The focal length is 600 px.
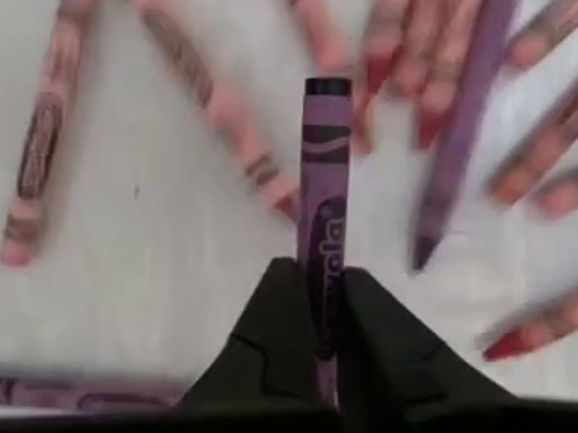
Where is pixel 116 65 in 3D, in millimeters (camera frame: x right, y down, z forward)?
(-47, -41, 159)

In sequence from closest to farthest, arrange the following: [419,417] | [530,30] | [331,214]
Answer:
1. [419,417]
2. [331,214]
3. [530,30]

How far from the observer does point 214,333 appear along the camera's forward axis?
171 mm

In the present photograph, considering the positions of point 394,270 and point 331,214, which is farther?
point 394,270

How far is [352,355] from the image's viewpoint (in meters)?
0.08

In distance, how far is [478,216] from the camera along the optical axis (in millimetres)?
164

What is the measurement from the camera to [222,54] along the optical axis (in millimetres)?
159

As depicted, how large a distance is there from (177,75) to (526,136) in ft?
0.31

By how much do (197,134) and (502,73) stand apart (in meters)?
0.08

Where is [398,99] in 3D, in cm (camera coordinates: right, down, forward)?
(2.8, -3.1, 15.8)

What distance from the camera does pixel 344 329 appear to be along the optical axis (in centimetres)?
8.6

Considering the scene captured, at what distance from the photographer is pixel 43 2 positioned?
6.17 inches

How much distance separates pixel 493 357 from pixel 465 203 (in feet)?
0.14

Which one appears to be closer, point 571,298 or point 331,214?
point 331,214

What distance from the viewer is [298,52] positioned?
0.518 feet

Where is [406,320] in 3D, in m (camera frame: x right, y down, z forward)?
(0.016, 0.014, 0.083)

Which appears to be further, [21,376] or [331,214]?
[21,376]

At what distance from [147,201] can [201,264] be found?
2.3 centimetres

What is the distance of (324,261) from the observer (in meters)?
0.10

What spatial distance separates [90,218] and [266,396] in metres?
0.12

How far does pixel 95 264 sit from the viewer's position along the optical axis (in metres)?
0.17

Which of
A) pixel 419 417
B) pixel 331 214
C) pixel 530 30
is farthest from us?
pixel 530 30

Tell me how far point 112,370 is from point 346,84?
0.12 m
